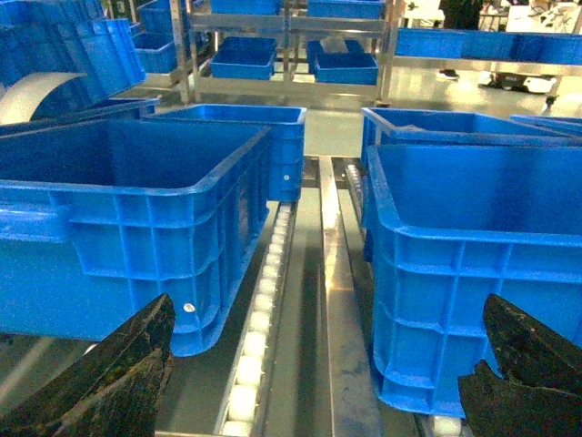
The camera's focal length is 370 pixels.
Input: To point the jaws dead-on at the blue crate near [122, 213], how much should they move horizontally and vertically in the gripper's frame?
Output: The sideways and vertical offset from the gripper's axis to the blue crate near [122, 213] is 14.2 cm left and 6.4 cm down.
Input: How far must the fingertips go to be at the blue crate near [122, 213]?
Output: The gap from the gripper tips to the blue crate near [122, 213] is around 23.2 cm.
